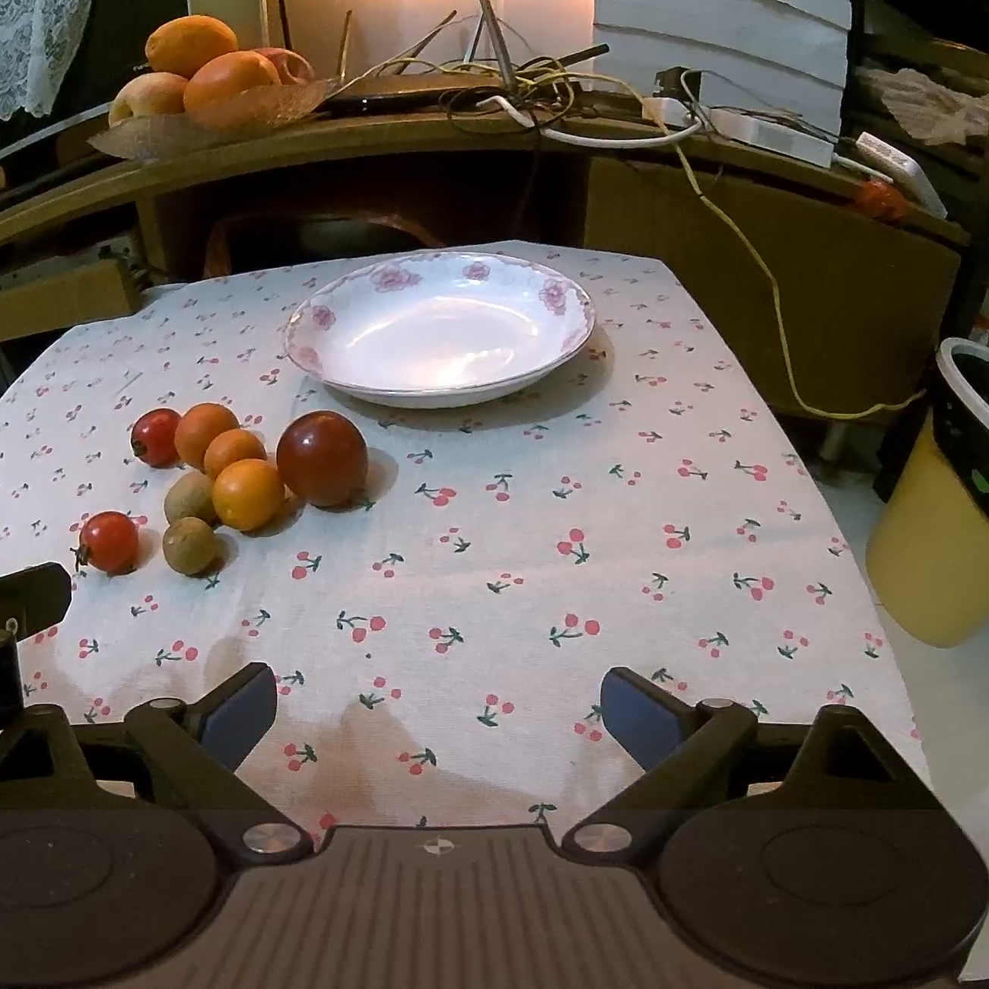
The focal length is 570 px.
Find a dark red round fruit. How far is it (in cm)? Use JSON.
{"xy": [152, 437], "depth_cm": 27.0}
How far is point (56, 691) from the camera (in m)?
0.190
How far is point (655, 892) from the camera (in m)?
0.045
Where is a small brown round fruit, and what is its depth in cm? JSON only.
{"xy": [321, 451], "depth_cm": 23.1}
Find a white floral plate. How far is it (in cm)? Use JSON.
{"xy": [435, 328], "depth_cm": 34.2}
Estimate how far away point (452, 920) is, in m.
0.044
